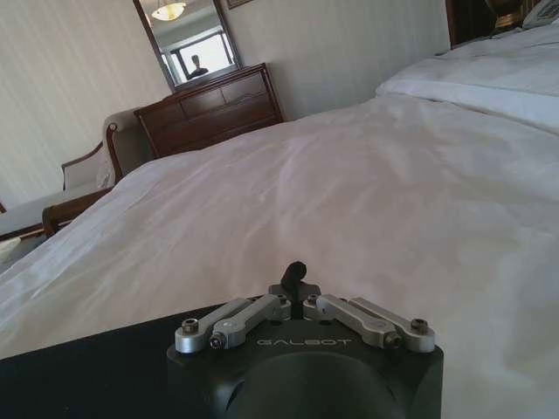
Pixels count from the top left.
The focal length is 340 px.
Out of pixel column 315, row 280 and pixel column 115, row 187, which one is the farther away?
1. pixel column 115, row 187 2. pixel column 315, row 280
1. pixel column 115, row 187
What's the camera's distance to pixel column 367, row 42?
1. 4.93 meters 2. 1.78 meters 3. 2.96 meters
3. 2.96 meters
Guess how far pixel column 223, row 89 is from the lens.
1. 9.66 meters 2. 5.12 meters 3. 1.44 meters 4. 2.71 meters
4. 2.71 meters
